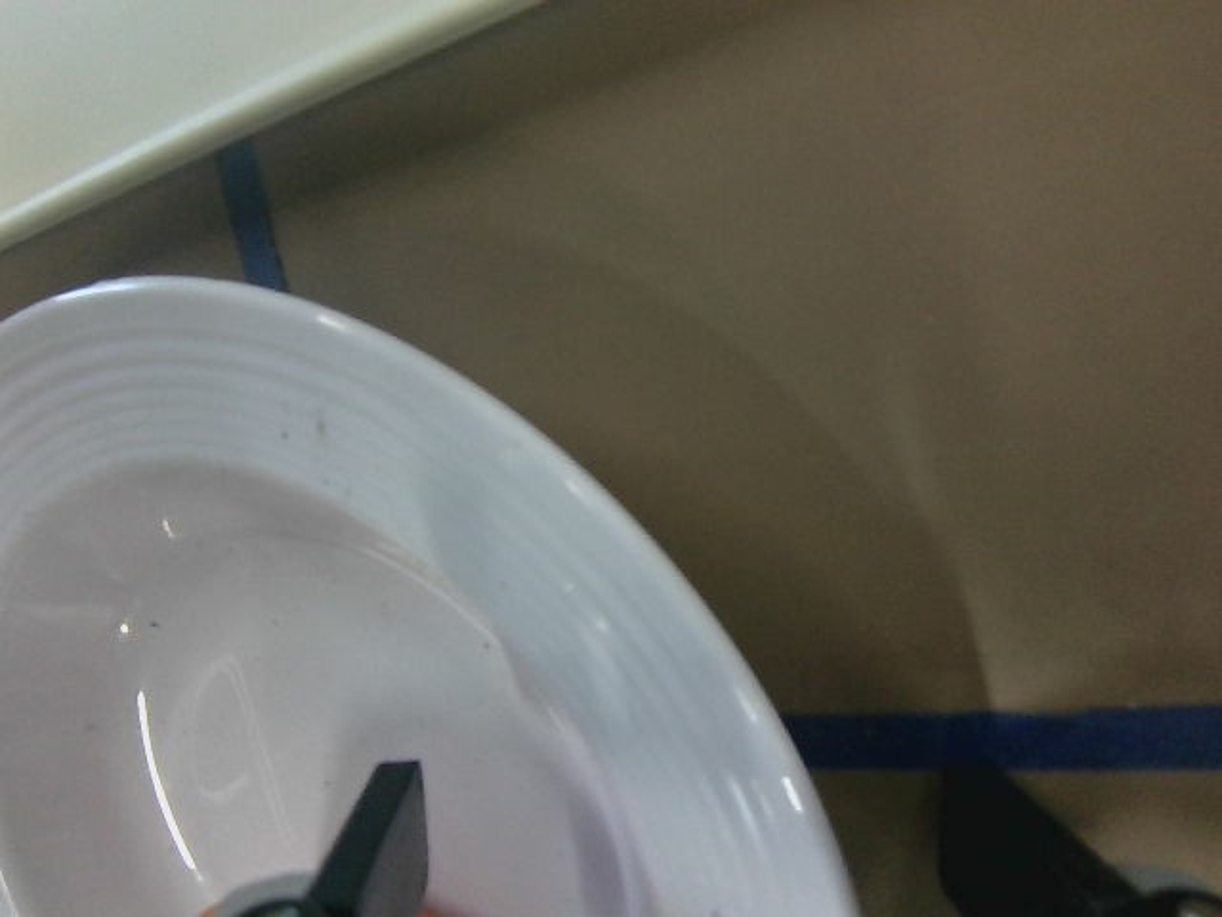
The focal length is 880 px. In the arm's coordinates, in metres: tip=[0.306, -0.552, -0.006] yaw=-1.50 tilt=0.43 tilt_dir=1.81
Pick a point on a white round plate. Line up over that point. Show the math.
White round plate: at (573, 574)
Spot straight below the gripper: (682, 784)
Gap right in the picture ≈ 0.000 m
Gap up in the picture ≈ 0.051 m
Picture right, in the arm's axes = (cos(yaw), sin(yaw)) = (cos(-1.50), sin(-1.50)) = (0.071, -0.997)
Picture up, in the arm's axes = (-sin(yaw), cos(yaw)) = (0.997, 0.071)
Move = gap right × picture right + gap up × picture up = 0.000 × (0.071, -0.997) + 0.051 × (0.997, 0.071) = (0.051, 0.004) m
Target = tip + move = (0.306, -0.552) + (0.051, 0.004) = (0.357, -0.548) m
Distance to move = √(0.051² + 0.004²) = 0.051 m
Already lined up (within 0.02 m)? 0.051 ≥ 0.02, so no
